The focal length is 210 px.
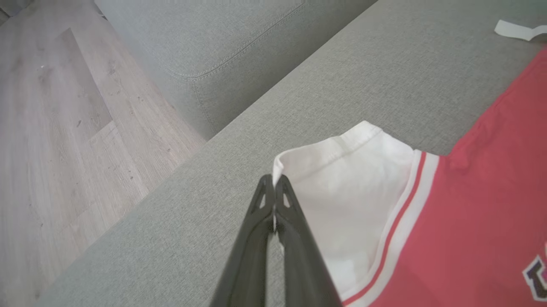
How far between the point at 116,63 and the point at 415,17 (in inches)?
52.03

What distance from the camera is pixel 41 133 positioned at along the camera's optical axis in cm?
96.6

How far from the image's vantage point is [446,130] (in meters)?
0.180

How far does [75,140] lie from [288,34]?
1030 millimetres

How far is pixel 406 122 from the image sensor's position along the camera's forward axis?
19.3 centimetres

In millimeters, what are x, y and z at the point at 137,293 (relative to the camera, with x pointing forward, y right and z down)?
(194, -130, 126)

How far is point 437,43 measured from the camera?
22.4 cm

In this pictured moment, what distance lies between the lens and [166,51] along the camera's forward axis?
0.397 metres

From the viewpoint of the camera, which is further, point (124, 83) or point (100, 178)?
point (124, 83)

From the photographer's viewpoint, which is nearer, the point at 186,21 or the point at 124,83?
the point at 186,21

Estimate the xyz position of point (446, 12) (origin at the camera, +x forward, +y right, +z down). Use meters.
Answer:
(0.244, 0.214, -0.186)

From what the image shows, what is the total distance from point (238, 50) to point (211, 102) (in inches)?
4.16

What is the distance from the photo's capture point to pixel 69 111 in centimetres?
98.1

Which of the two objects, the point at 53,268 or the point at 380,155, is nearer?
the point at 380,155

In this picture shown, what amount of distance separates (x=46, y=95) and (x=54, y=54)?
42.9 centimetres

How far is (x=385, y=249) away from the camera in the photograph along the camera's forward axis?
5.96 inches

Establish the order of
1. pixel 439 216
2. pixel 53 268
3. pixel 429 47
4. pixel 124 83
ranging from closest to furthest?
1. pixel 439 216
2. pixel 429 47
3. pixel 53 268
4. pixel 124 83

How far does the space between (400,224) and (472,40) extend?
0.736 feet

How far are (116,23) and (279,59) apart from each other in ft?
1.817

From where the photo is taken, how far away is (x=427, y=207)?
15.5cm

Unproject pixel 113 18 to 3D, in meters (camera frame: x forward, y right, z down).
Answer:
(0.608, -0.488, -0.439)

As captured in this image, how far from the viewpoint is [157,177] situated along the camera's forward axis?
2.311 feet

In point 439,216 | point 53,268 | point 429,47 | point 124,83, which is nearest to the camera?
point 439,216
